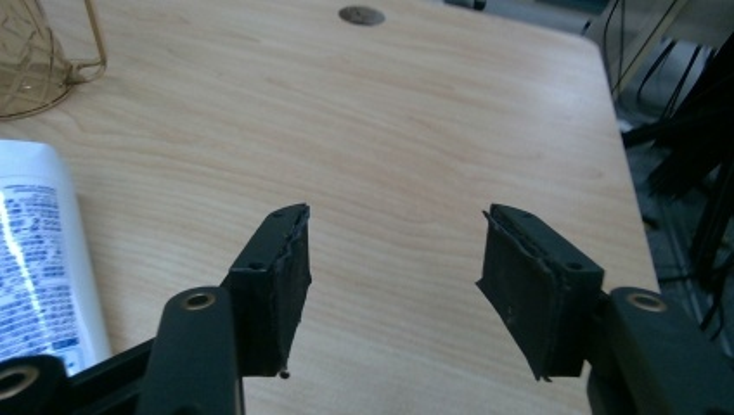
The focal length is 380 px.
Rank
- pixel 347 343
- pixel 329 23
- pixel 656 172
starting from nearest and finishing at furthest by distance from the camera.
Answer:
pixel 347 343 < pixel 329 23 < pixel 656 172

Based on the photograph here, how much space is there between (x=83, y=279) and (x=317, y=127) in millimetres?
160

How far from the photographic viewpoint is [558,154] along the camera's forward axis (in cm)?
26.8

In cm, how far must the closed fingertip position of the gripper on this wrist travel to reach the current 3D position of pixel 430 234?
10.0

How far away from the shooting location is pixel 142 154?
0.226m

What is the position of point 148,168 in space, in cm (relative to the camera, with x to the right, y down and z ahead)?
(-12.7, -2.2, 21.8)

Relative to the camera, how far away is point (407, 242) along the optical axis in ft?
0.665

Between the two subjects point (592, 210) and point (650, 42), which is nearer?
point (592, 210)

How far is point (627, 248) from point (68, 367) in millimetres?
272

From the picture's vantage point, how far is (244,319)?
73 millimetres

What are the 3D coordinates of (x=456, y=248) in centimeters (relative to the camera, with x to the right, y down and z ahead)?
(4.9, 2.2, 20.4)

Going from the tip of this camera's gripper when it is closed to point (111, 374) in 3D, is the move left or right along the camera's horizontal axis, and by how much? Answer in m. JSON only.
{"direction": "left", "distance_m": 0.050}

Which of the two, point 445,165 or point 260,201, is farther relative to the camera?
point 445,165

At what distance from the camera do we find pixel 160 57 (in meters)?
0.298

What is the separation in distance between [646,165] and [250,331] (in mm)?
1452

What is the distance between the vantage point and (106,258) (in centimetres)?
17.8

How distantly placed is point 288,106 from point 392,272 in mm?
151

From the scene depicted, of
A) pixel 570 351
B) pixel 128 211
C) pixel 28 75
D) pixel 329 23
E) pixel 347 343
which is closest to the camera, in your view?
pixel 570 351

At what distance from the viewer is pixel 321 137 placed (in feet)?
0.829

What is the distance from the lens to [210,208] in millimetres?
204

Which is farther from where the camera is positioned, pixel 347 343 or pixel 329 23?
pixel 329 23

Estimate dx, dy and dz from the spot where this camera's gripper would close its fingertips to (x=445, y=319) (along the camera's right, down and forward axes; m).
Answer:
(0.028, 0.046, 0.064)

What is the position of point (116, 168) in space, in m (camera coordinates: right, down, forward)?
(-0.144, -0.022, 0.216)

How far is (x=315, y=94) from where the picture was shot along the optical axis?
0.286m

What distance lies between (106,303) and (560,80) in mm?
376

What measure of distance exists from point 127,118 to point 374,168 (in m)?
0.166

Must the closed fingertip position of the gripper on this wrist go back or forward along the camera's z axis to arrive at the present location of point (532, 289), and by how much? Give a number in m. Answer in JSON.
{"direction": "back", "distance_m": 0.033}
